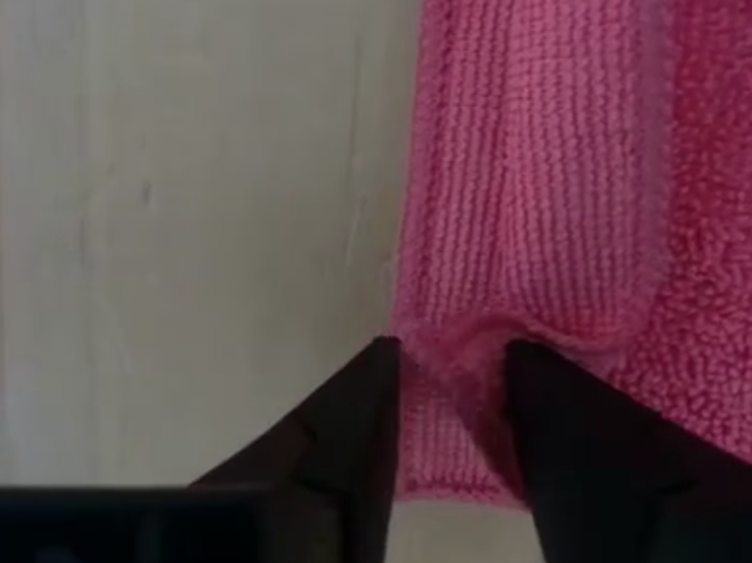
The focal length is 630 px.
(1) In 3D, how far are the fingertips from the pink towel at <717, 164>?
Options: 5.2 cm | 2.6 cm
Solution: 5.2 cm
